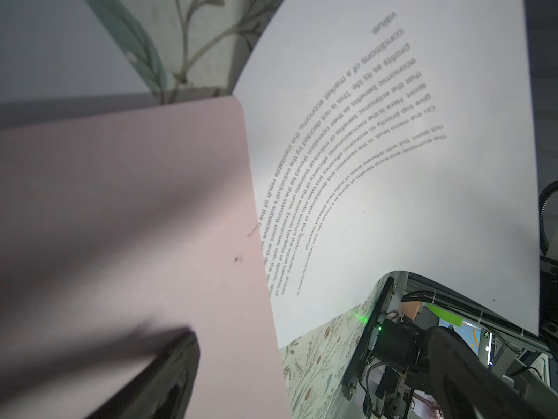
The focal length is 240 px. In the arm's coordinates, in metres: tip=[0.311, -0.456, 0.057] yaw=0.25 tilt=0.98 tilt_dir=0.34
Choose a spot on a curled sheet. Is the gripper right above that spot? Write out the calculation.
Curled sheet: pixel (395, 181)
Going straight down, the gripper lands at: (240, 302)
Error right in the picture ≈ 0.105 m
Error up in the picture ≈ 0.038 m
Picture right, in the arm's axes = (cos(yaw), sin(yaw)) = (cos(0.25), sin(0.25)) = (0.969, 0.247)
Picture up, in the arm's axes = (-sin(yaw), cos(yaw)) = (-0.247, 0.969)
Move = error right · picture right + error up · picture up = 0.105 · (0.969, 0.247) + 0.038 · (-0.247, 0.969) = (0.092, 0.063) m
New position = tip + move = (0.311, -0.456) + (0.092, 0.063) = (0.403, -0.393) m
Distance to move = √(0.092² + 0.063²) = 0.112 m
Lined up (within 0.02 m)? 0.112 ≥ 0.02, so no
